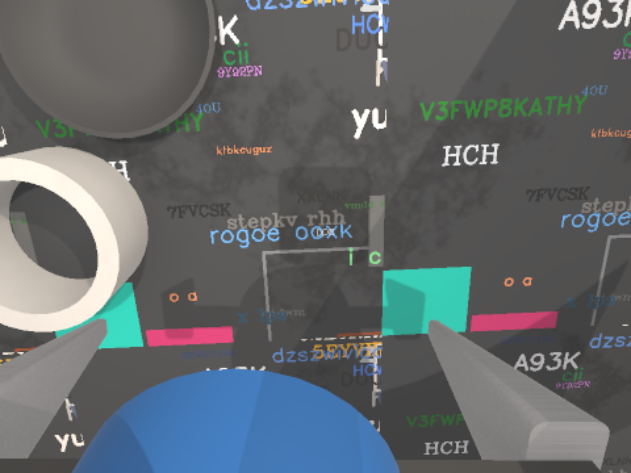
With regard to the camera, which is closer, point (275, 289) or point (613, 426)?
point (275, 289)

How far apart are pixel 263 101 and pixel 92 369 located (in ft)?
0.73

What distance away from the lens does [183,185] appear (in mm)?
262

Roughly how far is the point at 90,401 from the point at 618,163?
15.52 inches

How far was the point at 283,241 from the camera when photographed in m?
0.28

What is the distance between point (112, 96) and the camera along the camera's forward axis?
0.24 metres

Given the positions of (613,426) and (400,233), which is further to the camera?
(613,426)

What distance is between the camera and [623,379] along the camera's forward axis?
325 mm

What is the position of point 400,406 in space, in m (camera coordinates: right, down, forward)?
(0.064, 0.128, 0.323)

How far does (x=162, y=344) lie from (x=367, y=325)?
14.5cm

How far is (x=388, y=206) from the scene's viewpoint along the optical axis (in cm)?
27.3

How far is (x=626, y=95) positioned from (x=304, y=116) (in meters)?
0.19

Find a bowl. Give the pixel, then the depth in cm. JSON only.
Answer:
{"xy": [108, 59], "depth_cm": 23.4}

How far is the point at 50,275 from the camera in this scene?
0.897 ft

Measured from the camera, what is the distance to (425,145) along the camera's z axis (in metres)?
0.26

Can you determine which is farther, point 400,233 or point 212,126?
point 400,233

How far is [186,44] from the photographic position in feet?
0.76

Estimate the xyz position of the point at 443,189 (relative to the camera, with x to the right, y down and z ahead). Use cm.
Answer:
(8.1, -3.0, 27.2)
